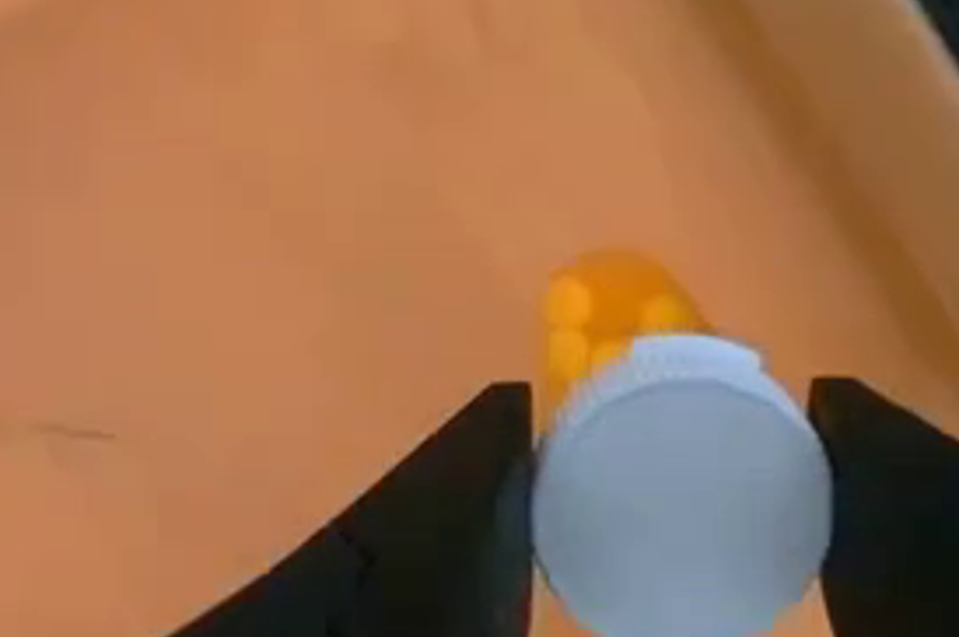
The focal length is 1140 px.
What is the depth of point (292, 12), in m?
0.206
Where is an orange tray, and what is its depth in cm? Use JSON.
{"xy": [8, 222], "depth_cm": 20.6}
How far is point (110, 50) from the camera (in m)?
0.205
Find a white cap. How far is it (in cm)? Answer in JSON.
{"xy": [684, 467], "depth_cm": 9.3}
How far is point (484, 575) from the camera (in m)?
0.075
